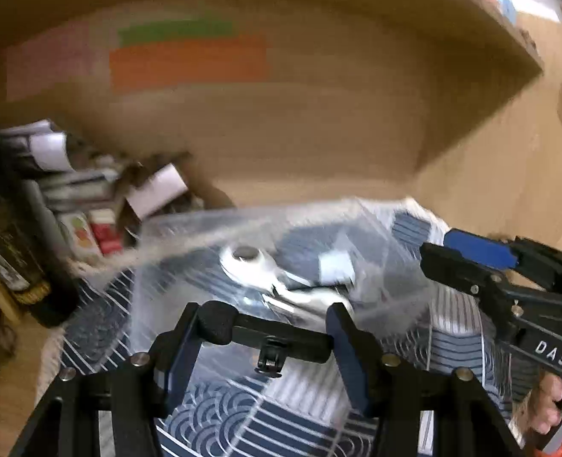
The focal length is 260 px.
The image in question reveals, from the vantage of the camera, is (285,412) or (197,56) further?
(197,56)

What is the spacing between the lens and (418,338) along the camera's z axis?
247 mm

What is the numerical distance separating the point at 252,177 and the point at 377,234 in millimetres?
206

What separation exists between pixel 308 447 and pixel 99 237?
30.2cm

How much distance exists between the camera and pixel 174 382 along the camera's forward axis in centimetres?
6.5

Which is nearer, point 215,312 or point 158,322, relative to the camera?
point 215,312

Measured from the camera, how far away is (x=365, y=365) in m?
0.072

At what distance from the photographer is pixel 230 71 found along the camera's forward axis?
0.961ft

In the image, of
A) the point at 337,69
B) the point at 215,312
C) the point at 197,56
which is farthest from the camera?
the point at 337,69

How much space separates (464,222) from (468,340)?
8.69 inches

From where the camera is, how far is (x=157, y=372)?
6.4 centimetres

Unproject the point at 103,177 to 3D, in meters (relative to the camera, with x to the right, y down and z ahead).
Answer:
(-0.183, -0.056, 0.223)

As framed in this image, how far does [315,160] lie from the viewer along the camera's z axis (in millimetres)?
411

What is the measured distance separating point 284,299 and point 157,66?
0.318 meters

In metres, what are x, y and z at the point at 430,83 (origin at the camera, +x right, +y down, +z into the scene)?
(0.276, -0.266, 0.369)

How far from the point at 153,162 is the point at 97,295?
0.171 metres

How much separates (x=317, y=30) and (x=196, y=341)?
14.95 inches

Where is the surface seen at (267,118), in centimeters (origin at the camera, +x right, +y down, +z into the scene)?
(-1.7, -15.5, 34.8)

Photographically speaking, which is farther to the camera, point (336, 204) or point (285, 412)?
point (336, 204)

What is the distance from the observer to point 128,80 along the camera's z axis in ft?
0.827

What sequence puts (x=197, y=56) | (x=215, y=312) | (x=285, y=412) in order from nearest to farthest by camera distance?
(x=215, y=312), (x=285, y=412), (x=197, y=56)

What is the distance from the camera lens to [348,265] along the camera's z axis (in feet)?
0.913

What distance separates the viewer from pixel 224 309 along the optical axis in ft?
0.374
